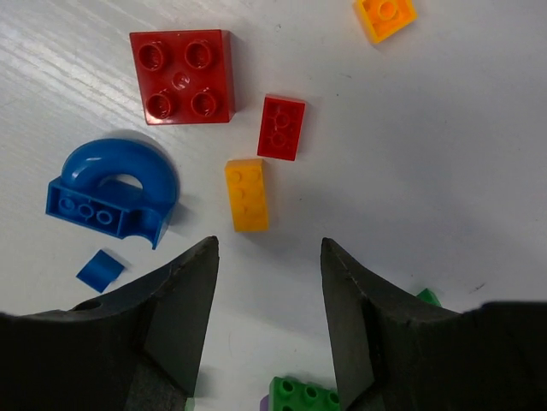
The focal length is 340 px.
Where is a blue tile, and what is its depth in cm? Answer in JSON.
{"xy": [99, 270], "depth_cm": 17.3}
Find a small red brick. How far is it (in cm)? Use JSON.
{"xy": [281, 128], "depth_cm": 13.3}
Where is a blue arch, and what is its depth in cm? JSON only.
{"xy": [112, 193], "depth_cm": 14.5}
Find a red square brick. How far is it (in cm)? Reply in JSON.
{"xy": [181, 76], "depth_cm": 11.8}
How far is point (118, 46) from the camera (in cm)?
13.0
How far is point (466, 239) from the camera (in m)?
0.167
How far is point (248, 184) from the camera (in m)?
0.147
